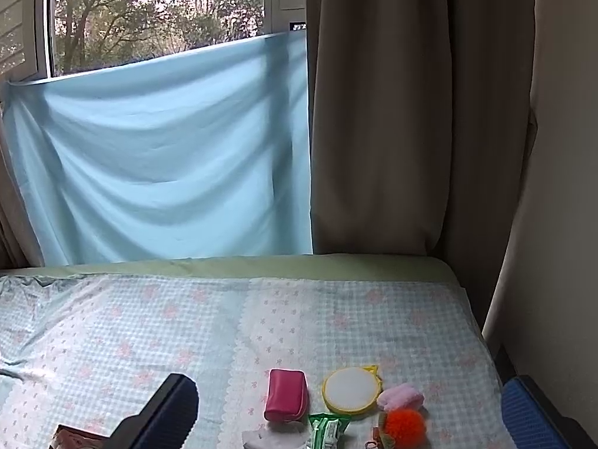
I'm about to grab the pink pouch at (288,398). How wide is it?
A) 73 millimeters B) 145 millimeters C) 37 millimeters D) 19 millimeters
A
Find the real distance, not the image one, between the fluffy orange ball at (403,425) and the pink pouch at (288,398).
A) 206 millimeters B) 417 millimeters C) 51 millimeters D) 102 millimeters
A
